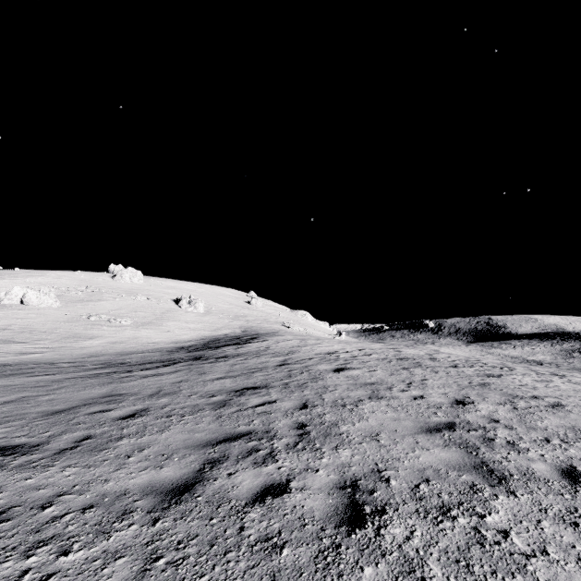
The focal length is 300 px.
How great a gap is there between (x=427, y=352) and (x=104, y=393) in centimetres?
1988

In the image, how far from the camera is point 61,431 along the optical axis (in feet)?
19.5

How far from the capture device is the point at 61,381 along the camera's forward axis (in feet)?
39.3

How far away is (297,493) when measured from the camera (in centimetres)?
359

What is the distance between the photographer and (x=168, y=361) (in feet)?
58.3

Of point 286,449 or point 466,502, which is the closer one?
point 466,502

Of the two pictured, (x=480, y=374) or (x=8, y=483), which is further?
(x=480, y=374)

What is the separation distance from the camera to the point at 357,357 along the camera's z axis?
16.9 meters

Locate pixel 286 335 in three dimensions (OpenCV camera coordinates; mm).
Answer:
(-451, 5584, 35740)

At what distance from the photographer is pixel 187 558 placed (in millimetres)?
2622

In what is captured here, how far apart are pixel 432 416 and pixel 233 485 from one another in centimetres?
471

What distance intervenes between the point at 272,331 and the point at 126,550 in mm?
44459

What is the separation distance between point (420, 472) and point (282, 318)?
73523 millimetres

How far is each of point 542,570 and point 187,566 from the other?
298 cm

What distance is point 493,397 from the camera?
8305 millimetres

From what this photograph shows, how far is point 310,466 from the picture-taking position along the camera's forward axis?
4.28 m

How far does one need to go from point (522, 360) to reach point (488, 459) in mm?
58554

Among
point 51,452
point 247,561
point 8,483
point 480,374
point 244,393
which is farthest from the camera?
point 480,374

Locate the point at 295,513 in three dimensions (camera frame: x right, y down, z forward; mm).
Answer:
(50, 2445, 3216)

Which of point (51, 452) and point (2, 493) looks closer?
point (2, 493)

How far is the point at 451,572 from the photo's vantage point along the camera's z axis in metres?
2.41

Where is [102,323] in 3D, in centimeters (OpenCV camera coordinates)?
(-2546, 463, 4013)

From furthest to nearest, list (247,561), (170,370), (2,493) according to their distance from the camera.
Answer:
(170,370) > (2,493) > (247,561)
